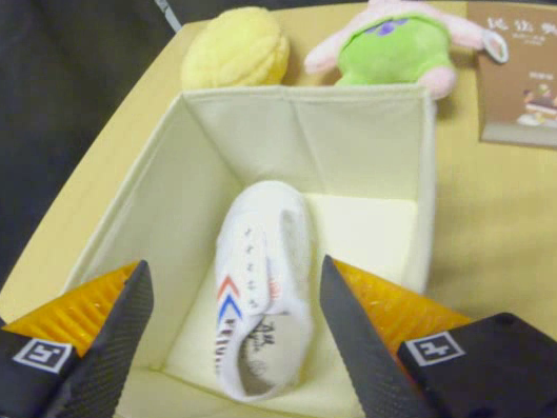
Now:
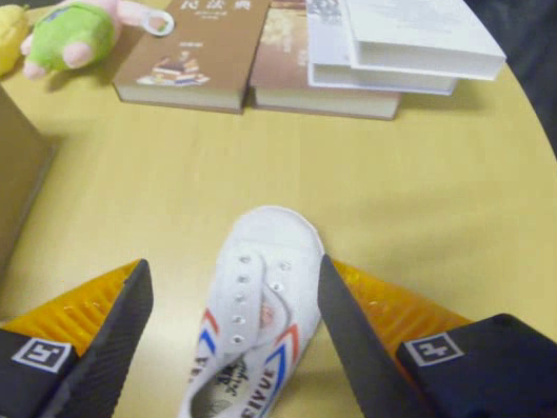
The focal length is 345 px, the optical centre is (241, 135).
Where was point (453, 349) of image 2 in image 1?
on the gripper
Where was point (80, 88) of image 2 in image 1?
hidden
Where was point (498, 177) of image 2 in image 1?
out of view
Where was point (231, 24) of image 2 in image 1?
out of view
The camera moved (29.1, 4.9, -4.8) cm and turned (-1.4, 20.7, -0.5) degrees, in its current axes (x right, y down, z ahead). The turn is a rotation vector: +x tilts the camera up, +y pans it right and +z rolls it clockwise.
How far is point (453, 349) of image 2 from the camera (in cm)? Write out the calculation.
Match in image 1: it moves with the camera, so can't triangulate
Depth by eye ~ 5.9 cm
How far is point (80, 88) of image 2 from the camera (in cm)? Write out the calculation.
Match in image 1: hidden, so can't triangulate
Depth by eye ~ 45.7 cm
